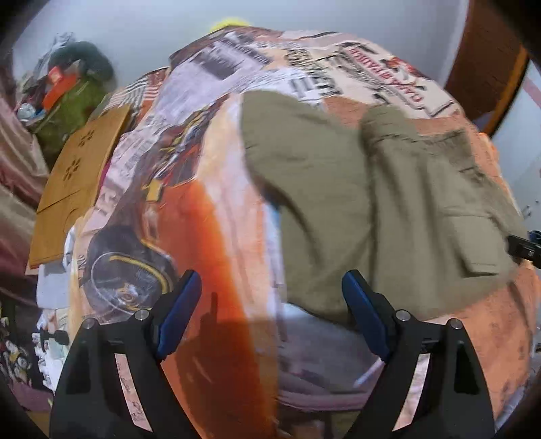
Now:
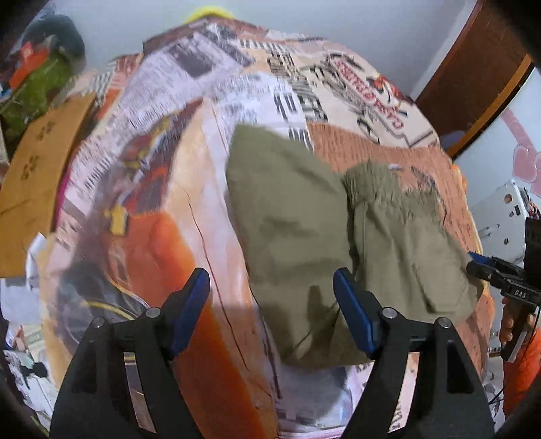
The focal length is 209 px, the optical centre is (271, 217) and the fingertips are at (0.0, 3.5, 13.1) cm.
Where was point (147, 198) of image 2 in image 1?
[180, 171]
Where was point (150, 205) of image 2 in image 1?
[182, 175]
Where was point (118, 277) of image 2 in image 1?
[149, 235]
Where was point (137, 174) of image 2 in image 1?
[173, 156]
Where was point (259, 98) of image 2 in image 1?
[276, 83]
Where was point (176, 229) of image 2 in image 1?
[203, 191]
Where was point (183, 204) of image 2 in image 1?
[210, 171]
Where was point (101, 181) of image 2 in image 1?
[140, 162]
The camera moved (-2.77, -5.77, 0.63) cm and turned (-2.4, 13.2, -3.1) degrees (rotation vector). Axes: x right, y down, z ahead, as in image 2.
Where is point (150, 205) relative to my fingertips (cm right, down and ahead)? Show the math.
Same point in image 1: (182, 175)
Lens distortion: large, but it has little effect on this depth
Without the rotation = (182, 175) rotated by (2.4, -13.2, 3.1) degrees = (119, 152)
Parallax in y = 152 - 205 = -53 px
Pixels from centre = 152 - 217 = -65 px
Depth = (focal length · move down - pixels from centre · move ahead) / parallax = (209 · (-5.77) - (-65) · 0.63) / (-53) = (-1205.93 - (-40.95)) / (-53) = -1164.98 / (-53) = 22.0 cm
Right of the camera ≈ -14.6 cm
Down from the camera ≈ -1.5 cm
Offset = (right, down, depth) - fingertips = (-14.6, -1.5, 22.0) - (0.0, 3.5, 13.1) = (-14.6, -5.0, 8.9) cm
Between the fingers? no
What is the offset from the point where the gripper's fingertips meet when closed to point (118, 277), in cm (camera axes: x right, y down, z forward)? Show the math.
Same point in image 1: (149, 235)
Lens distortion: too large to triangulate
Depth by eye ≈ 16.8 cm
Right of the camera ≈ -16.0 cm
Down from the camera ≈ 6.2 cm
Offset = (right, down, depth) - fingertips = (-16.0, 6.2, 16.8) - (0.0, 3.5, 13.1) = (-16.0, 2.7, 3.7) cm
Between the fingers? no
